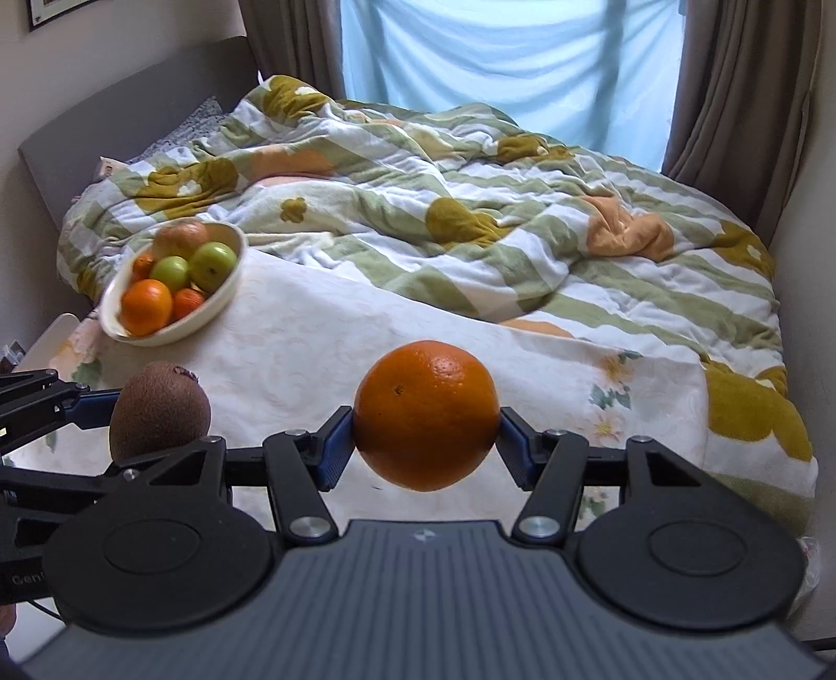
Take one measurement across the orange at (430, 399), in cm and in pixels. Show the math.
Real span ≈ 5.2 cm
Opposite edges: (402, 486), (449, 345)
Apparent span = √((449 - 402)² + (486 - 345)²) = 149 px
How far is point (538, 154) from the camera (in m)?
0.973
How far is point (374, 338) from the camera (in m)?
0.331
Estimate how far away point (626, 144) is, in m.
1.148
